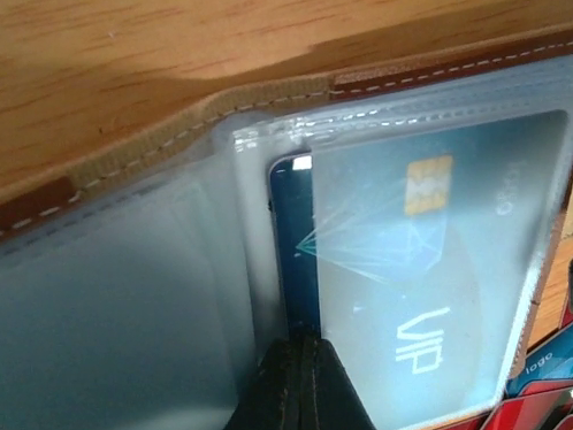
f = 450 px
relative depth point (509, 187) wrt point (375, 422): -30 mm
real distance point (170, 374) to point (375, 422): 58 mm
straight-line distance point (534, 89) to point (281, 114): 47 mm
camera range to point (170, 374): 87 mm
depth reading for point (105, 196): 68 mm
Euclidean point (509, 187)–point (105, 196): 73 mm
